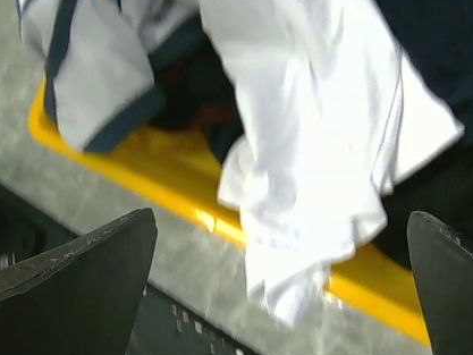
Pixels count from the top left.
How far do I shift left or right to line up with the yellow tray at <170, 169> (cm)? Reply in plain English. 8.4 cm to the left to line up with the yellow tray at <170, 169>.
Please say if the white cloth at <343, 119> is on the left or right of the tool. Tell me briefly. Right for the white cloth at <343, 119>.
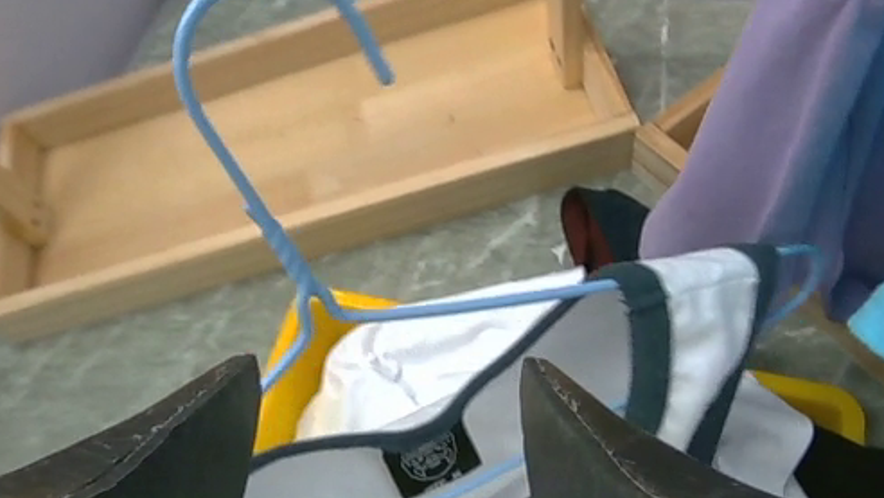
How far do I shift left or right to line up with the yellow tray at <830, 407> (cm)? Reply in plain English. 24.9 cm to the right to line up with the yellow tray at <830, 407>.
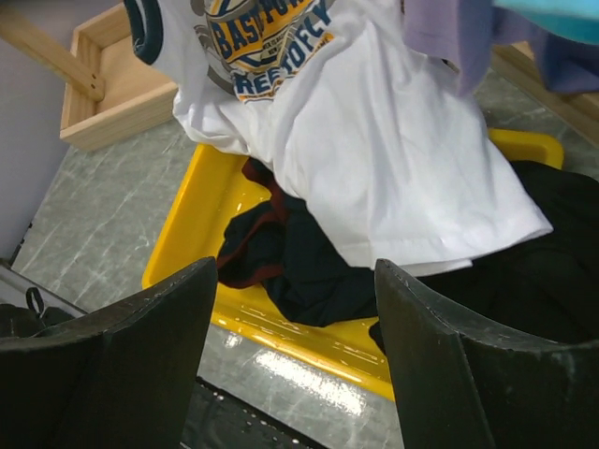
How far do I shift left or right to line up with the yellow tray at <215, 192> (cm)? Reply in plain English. 11.2 cm to the left to line up with the yellow tray at <215, 192>.
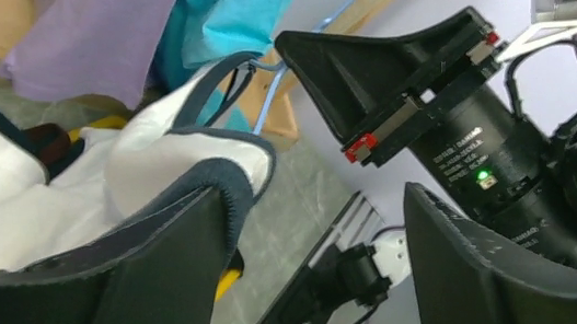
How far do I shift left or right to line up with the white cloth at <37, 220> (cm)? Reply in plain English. 23.1 cm to the left to line up with the white cloth at <37, 220>.
